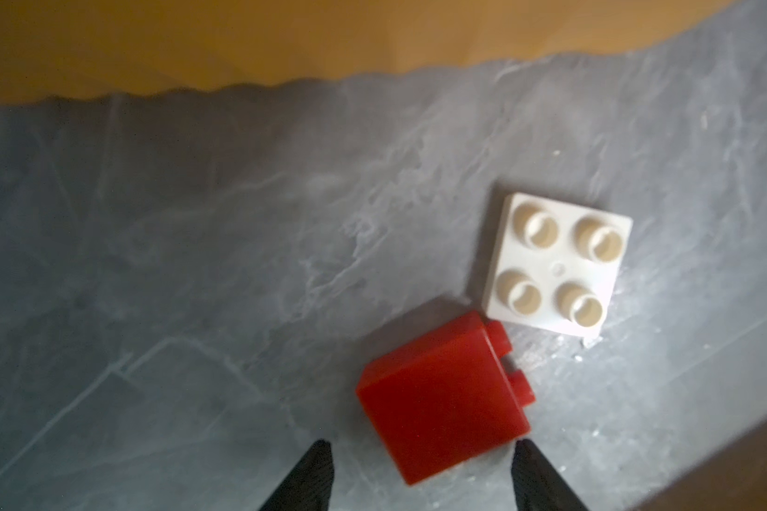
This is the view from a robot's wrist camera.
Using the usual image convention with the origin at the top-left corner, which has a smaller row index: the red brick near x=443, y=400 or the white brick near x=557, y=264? the white brick
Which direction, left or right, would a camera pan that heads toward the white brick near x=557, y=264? right
